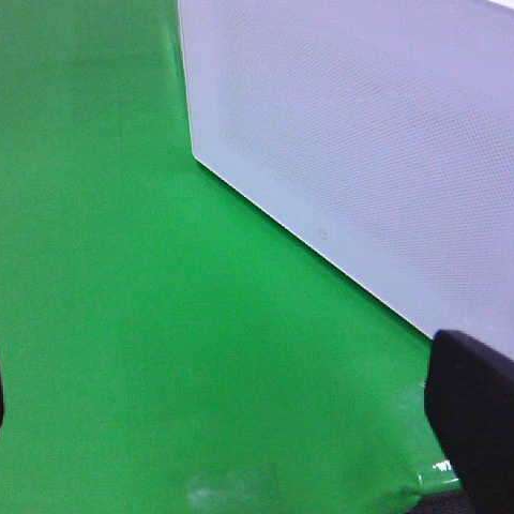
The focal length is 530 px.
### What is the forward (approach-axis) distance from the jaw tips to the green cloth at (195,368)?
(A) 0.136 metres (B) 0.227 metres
B

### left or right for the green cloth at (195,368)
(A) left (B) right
A

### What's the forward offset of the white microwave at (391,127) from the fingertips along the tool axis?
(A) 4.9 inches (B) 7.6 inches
B

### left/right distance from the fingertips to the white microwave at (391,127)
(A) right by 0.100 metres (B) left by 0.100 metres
A

